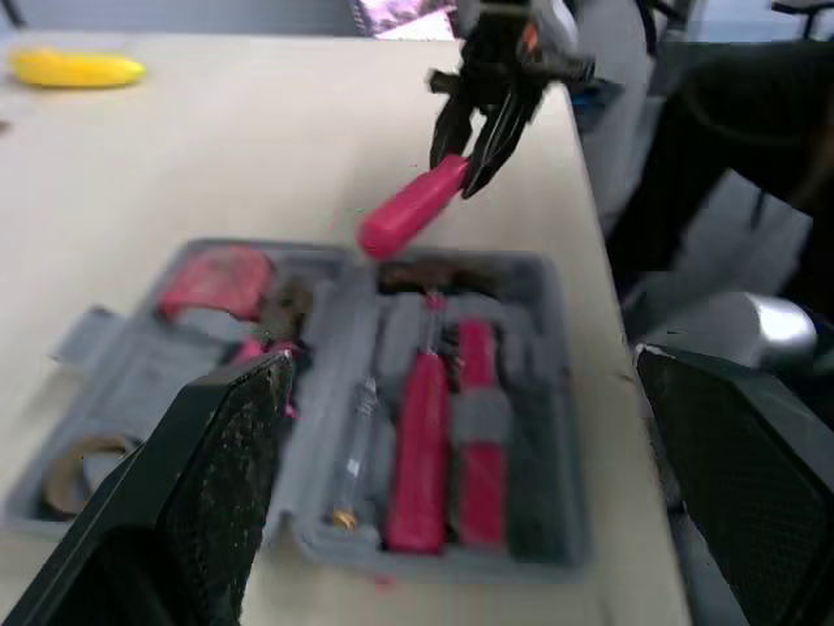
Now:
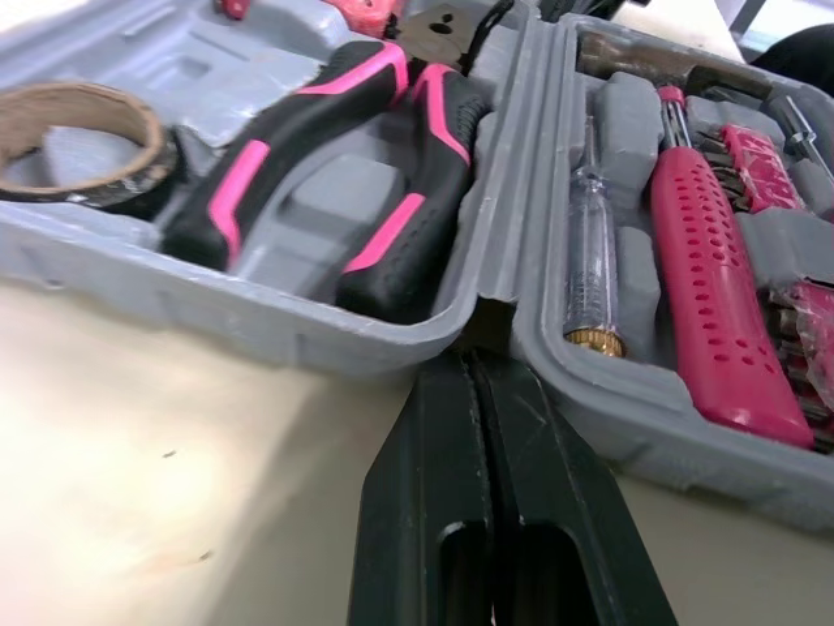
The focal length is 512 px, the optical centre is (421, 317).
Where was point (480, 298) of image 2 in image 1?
[282, 512]
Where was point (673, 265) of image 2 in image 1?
[402, 448]
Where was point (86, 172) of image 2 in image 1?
hidden
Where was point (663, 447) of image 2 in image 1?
[365, 565]
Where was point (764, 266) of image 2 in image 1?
[455, 434]
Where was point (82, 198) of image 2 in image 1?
hidden
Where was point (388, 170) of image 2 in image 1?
hidden
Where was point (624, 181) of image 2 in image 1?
[391, 389]
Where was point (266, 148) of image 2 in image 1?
hidden
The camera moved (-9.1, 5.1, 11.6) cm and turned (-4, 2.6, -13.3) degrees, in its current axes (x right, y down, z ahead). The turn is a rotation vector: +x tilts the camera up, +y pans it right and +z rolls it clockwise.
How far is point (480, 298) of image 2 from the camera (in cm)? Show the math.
Same point in image 1: (282, 512)
Lens distortion: small
Corrected for the turn = (282, 512) rotated by (4, -2.6, 13.3) degrees = (223, 436)
Parallax in x = 223 - 480 = -257 px
Pixels from centre = 223 - 421 = -198 px
Depth = (focal length * move right - pixels from centre * move ahead) / parallax = (512 * (-9.1) - (-198) * 11.6) / (-257) = (-4659.2 - (-2296.8)) / (-257) = -2362.4 / (-257) = 9.2 cm
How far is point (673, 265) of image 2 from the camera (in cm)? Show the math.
Same point in image 1: (402, 448)
Lens distortion: small
Corrected for the turn = (402, 448) rotated by (4, -2.6, 13.3) degrees = (354, 401)
Parallax in x = 354 - 673 = -319 px
Pixels from centre = 354 - 421 = -67 px
Depth = (focal length * move right - pixels from centre * move ahead) / parallax = (512 * (-9.1) - (-67) * 11.6) / (-319) = (-4659.2 - (-777.2)) / (-319) = -3882 / (-319) = 12.2 cm
